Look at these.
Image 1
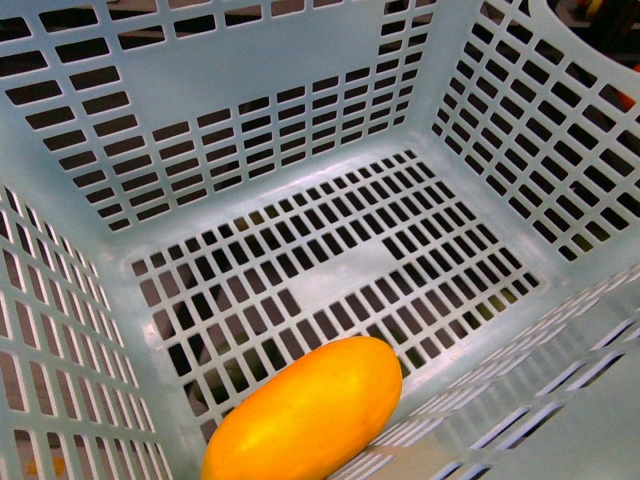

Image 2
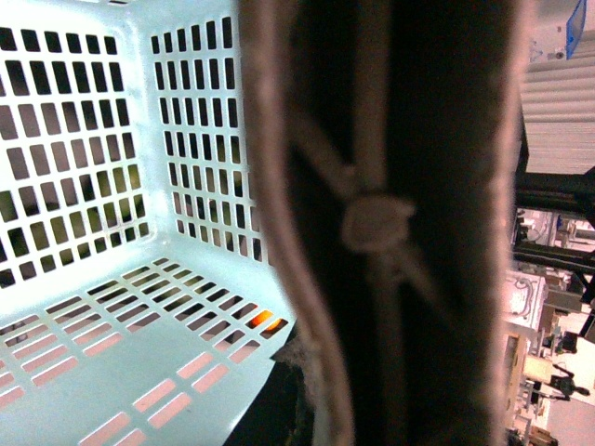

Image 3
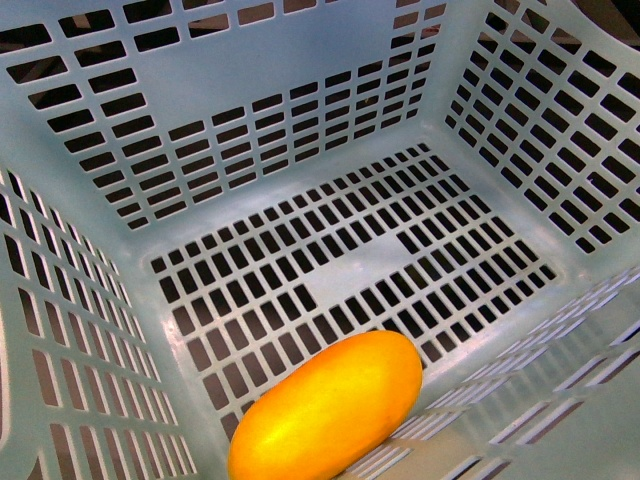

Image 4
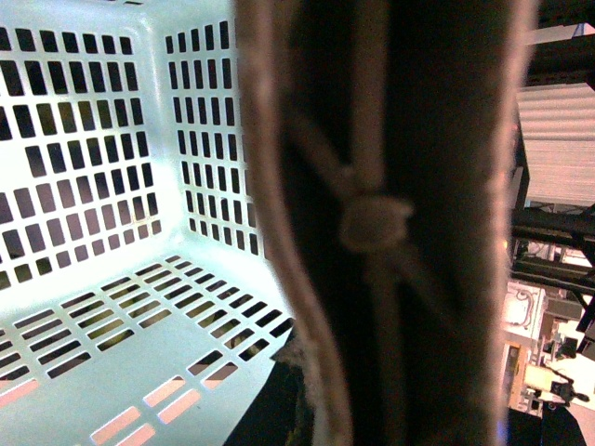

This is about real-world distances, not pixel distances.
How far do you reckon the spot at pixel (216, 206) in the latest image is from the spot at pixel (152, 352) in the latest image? 12.5 cm
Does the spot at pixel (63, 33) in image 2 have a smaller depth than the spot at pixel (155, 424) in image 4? no
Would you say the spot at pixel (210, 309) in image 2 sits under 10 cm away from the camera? no
